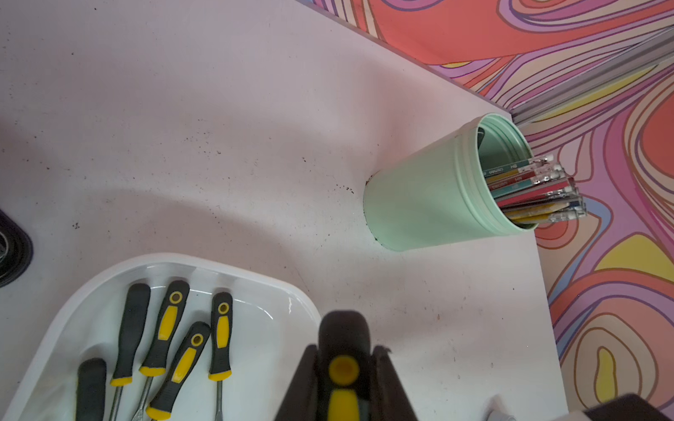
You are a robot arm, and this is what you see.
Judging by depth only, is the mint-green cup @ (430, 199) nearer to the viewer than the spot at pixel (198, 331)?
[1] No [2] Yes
[1] No
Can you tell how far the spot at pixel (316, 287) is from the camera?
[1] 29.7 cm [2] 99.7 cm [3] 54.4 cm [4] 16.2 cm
[1] 29.7 cm
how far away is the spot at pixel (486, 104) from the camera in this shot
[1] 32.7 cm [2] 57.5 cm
[2] 57.5 cm
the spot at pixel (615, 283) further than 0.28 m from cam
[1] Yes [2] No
[1] Yes
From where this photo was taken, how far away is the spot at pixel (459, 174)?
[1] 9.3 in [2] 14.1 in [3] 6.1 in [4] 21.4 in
[1] 9.3 in
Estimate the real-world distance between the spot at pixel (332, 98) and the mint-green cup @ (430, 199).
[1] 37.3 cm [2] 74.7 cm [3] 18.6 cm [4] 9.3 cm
[3] 18.6 cm
